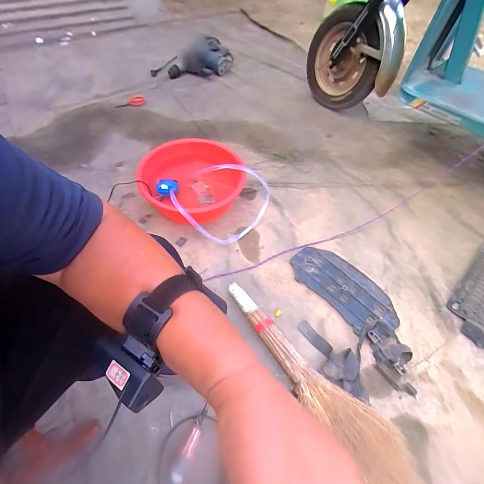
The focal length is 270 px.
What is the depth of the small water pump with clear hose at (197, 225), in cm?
102.7
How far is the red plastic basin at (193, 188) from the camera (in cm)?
103.8
